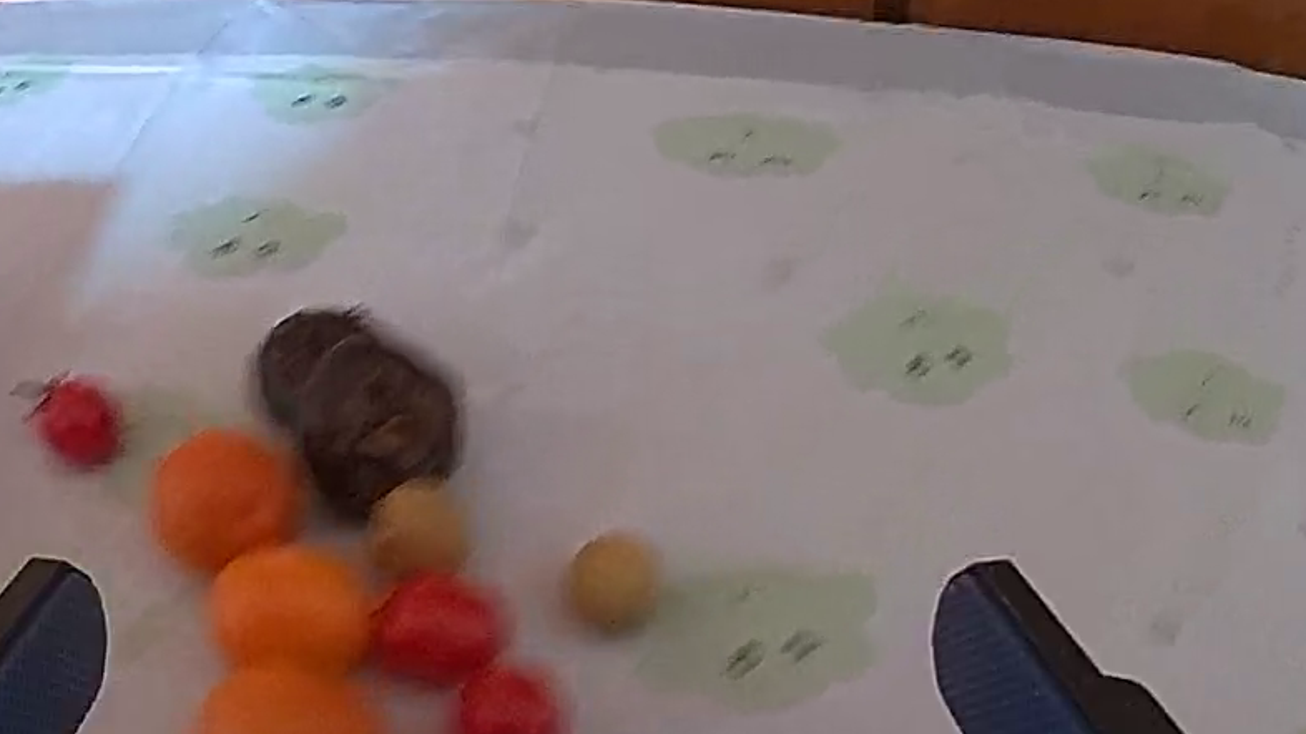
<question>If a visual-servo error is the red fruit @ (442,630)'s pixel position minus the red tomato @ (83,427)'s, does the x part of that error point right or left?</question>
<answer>right</answer>
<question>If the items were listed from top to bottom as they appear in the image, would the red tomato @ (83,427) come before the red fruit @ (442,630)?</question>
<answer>yes</answer>
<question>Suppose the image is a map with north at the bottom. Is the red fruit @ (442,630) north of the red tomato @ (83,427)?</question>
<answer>yes</answer>
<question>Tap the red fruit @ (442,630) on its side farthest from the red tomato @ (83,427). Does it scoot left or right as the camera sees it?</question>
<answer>left</answer>
